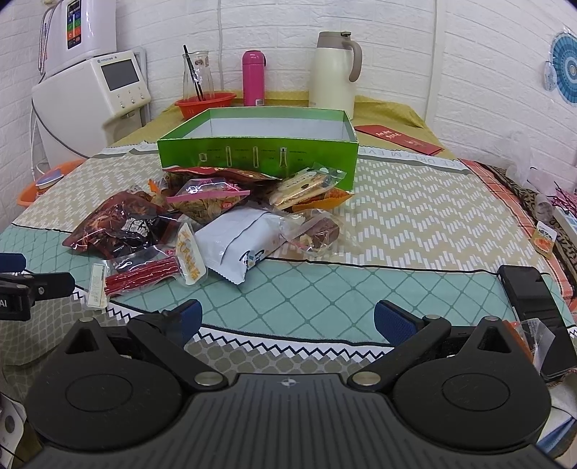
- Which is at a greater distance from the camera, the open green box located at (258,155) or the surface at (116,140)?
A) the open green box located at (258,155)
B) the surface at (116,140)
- B)
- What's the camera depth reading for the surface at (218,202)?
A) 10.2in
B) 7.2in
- A)
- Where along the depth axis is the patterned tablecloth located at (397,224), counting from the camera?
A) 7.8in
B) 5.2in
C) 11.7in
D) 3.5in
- C)
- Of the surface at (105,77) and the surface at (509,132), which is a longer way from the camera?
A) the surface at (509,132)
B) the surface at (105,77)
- A)
